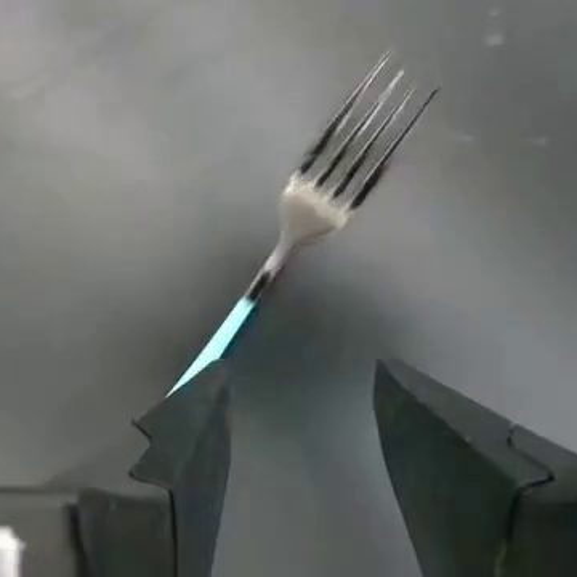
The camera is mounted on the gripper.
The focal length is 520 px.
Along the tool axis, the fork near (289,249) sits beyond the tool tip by 5.5 cm.
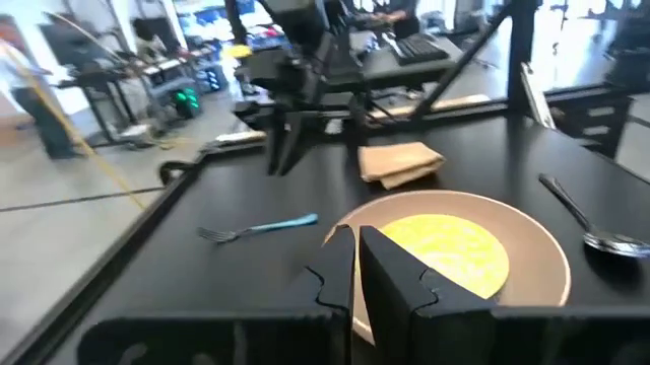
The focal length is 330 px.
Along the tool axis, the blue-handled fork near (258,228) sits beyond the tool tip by 33.7 cm.
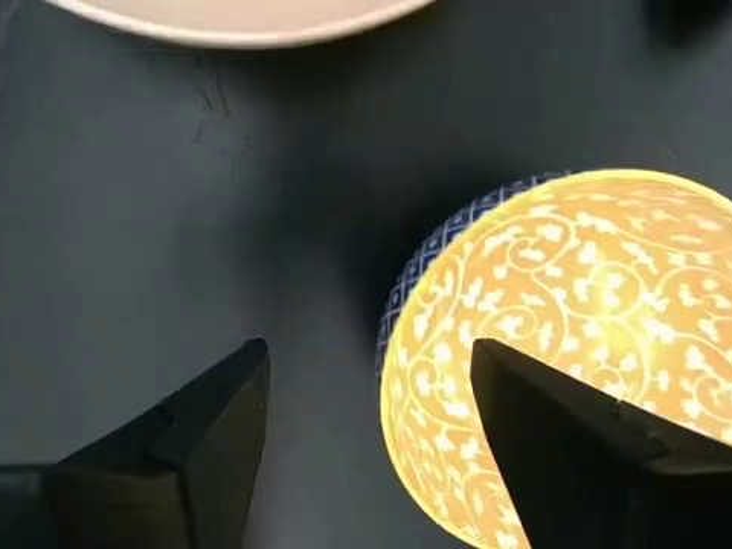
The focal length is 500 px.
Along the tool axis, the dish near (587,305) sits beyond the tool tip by 6.9 cm.
